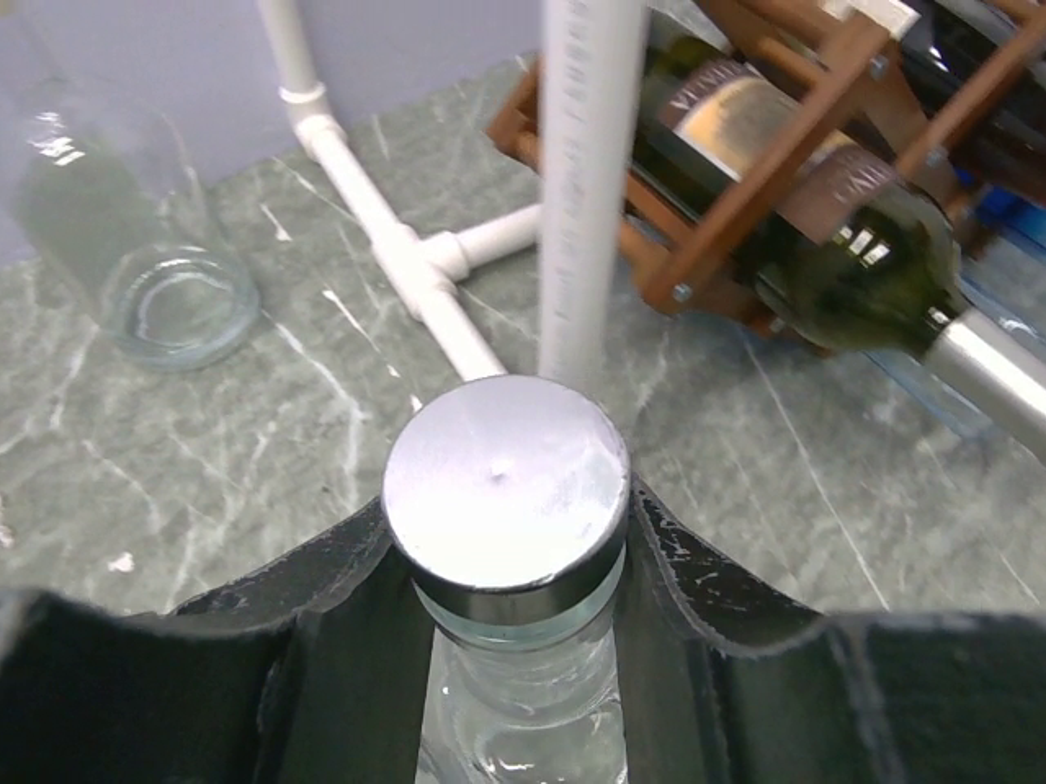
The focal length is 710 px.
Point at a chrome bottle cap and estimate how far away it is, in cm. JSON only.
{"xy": [507, 472], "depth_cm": 8.7}
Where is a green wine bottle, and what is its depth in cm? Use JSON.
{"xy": [849, 262], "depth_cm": 27.1}
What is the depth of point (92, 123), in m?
0.341
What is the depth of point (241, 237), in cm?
51.3
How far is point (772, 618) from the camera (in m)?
0.073
